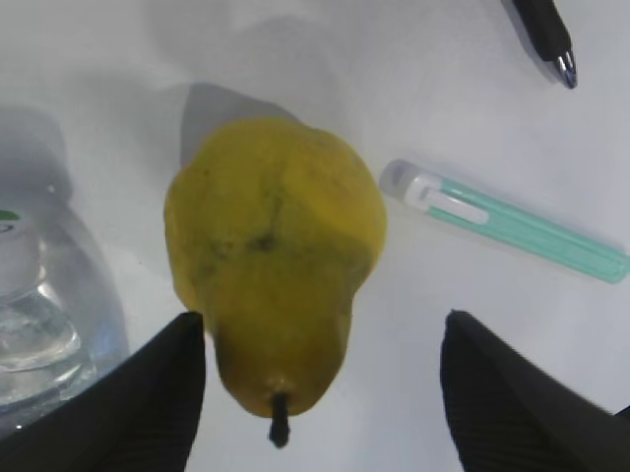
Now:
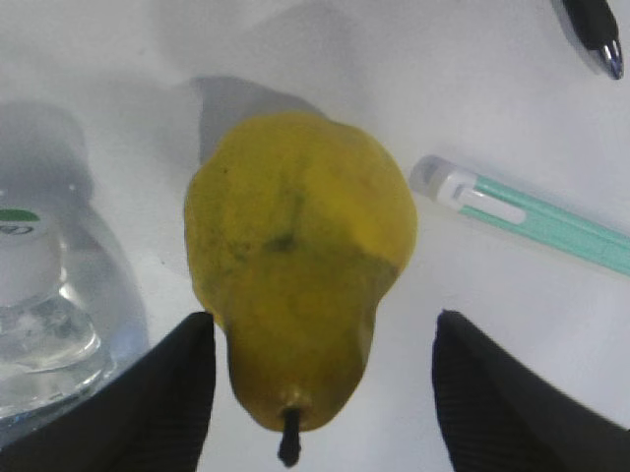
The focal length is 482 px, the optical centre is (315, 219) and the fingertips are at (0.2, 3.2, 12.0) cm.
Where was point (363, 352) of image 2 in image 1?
[342, 341]
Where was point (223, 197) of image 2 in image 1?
[205, 198]
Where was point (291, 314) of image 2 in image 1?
[273, 307]
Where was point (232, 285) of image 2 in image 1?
[215, 283]
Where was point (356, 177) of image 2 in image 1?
[331, 179]
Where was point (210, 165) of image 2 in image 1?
[191, 167]
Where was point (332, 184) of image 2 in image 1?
[308, 186]
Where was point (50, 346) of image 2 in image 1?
[28, 345]
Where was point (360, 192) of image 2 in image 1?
[335, 193]
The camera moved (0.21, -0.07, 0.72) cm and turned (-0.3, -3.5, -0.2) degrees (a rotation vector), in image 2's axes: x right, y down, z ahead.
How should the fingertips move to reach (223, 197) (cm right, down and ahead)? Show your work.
In image 1: (205, 198)
Lens distortion: small
With the camera's turn undone = (205, 198) rotated by (0.3, 3.5, 0.2) degrees = (236, 195)
Shift in x = 236 - 223 = 13 px
Pixels from centre = 236 - 315 = -79 px
Depth = (focal length * move right - pixels from centre * move ahead) / shift = (482 * 0.21 - (-79) * 0.72) / 13 = (101.22 - (-56.88)) / 13 = 158.1 / 13 = 12.2 cm
Right of the camera = (x - centre x) * depth / focal length = (223 - 315) * 12.2 / 482 = -2.3 cm
Down from the camera = (y - centre y) * depth / focal length = (197 - 219) * 12.2 / 482 = -0.6 cm
Offset = (right, down, depth) - fingertips = (-2.3, -0.6, 12.2) - (0.2, 3.2, 12.0) = (-2.5, -3.8, 0.2) cm
Is that point where the fingertips would close? no
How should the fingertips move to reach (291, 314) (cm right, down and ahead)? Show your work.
In image 1: (273, 307)
Lens distortion: small
With the camera's turn undone = (273, 307) rotated by (0.3, 3.5, 0.2) degrees = (302, 304)
Shift in x = 302 - 291 = 11 px
Pixels from centre = 302 - 315 = -13 px
Depth = (focal length * move right - pixels from centre * move ahead) / shift = (482 * 0.21 - (-13) * 0.72) / 11 = (101.22 - (-9.36)) / 11 = 110.58 / 11 = 10.1 cm
Right of the camera = (x - centre x) * depth / focal length = (291 - 315) * 10.1 / 482 = -0.5 cm
Down from the camera = (y - centre y) * depth / focal length = (314 - 219) * 10.1 / 482 = 2.0 cm
Offset = (right, down, depth) - fingertips = (-0.5, 2.0, 10.1) - (0.2, 3.2, 12.0) = (-0.7, -1.2, -1.9) cm
Is that point where the fingertips would close? no
